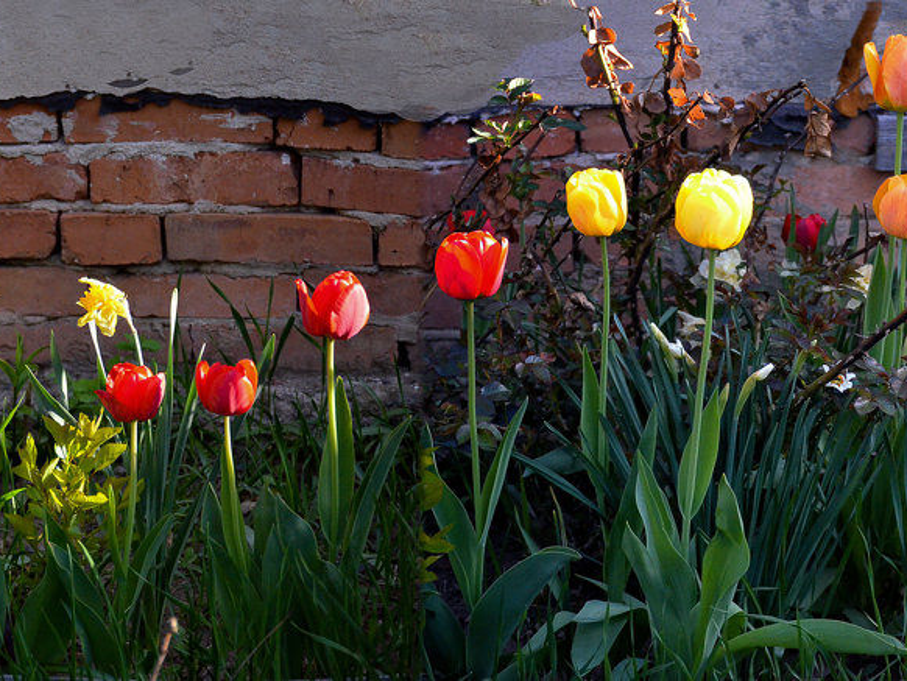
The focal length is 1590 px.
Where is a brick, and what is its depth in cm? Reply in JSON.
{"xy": [268, 239], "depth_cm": 204.0}
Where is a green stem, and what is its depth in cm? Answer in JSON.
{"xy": [474, 418], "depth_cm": 130.5}
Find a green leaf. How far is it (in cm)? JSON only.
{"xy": [818, 638], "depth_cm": 128.9}
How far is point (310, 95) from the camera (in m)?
2.00
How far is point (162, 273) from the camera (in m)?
2.06
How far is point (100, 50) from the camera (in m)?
1.99
